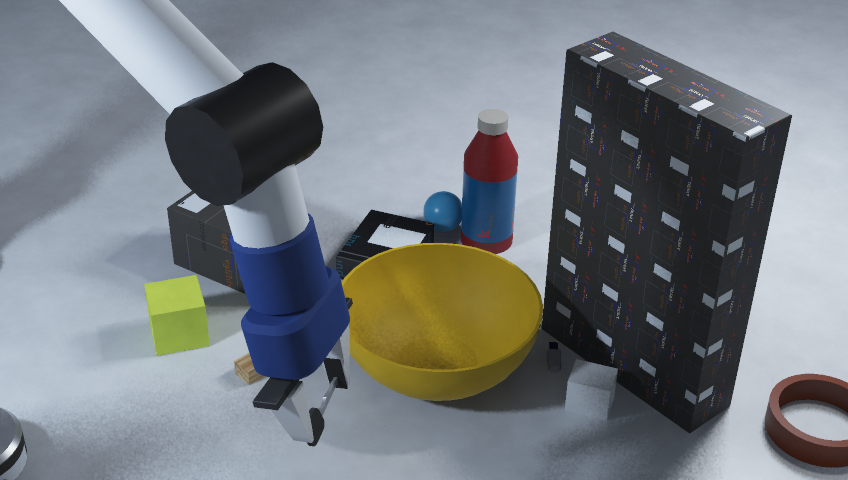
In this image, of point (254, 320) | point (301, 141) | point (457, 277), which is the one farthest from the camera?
point (457, 277)

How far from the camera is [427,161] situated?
4.665 feet

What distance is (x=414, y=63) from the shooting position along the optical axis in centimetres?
162.4

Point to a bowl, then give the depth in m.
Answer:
(441, 319), 1.168 m

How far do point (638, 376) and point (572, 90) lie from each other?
0.26 metres

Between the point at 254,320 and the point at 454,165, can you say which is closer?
the point at 254,320

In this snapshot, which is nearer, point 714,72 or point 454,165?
point 454,165

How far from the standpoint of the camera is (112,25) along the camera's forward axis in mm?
776

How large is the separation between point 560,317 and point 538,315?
0.222ft

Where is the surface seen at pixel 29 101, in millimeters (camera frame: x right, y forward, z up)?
(-490, 1525, 172)

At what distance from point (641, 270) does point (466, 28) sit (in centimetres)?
76.4

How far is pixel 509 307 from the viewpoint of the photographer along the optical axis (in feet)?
3.75

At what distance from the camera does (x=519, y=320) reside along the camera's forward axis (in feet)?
3.70

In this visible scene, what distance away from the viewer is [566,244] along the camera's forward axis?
43.17 inches

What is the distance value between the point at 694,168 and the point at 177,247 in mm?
545

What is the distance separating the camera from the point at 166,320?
111.4 centimetres

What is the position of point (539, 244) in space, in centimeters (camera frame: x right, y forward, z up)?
(12.1, 128.9, -0.5)

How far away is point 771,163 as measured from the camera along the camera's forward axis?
93.3 cm

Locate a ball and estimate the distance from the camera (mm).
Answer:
[443,211], 1277 mm
